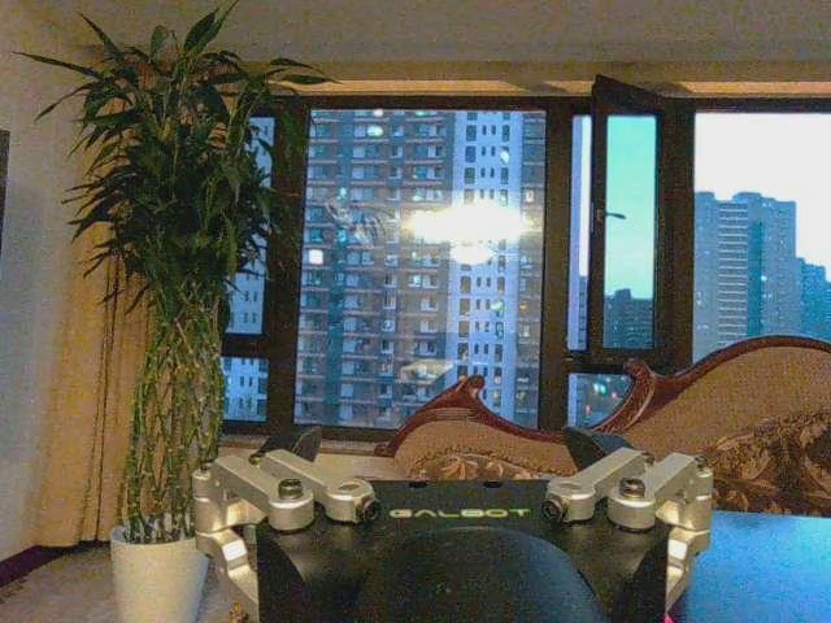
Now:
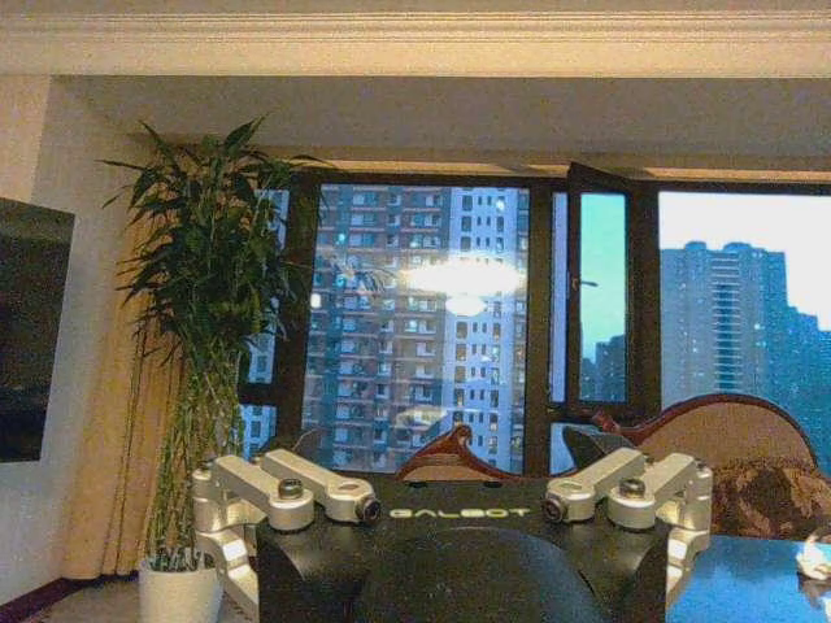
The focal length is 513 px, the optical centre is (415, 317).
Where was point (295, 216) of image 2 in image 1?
[281, 143]
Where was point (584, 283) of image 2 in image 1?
[611, 215]
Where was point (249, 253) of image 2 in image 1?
[222, 178]
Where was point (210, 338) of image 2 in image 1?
[180, 278]
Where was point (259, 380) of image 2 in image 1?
[246, 331]
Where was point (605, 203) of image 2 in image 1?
[634, 126]
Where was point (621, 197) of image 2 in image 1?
[652, 120]
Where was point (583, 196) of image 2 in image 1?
[610, 119]
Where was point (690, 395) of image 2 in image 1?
[725, 342]
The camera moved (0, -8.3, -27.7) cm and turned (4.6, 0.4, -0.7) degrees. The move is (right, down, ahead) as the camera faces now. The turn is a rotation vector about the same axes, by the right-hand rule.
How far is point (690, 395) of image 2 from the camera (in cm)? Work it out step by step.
Match in image 1: (725, 342)
Lens distortion: small
Without the rotation = (725, 342) rotated by (-4.6, -0.4, 0.7) degrees = (722, 387)
Parallax in x = 722 - 690 = 32 px
Pixels from centre = 722 - 415 = 307 px
Depth = (focal length * move right - pixels from centre * move ahead) / parallax = (513 * 0 - 307 * (-27.7)) / 32 = (0 - (-8503.9)) / 32 = 8503.9 / 32 = 265.7 cm
